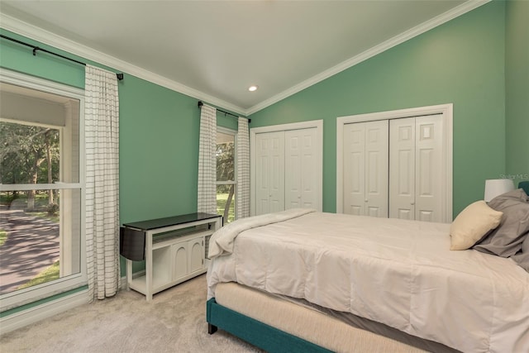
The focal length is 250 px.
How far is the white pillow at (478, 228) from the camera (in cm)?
137.7
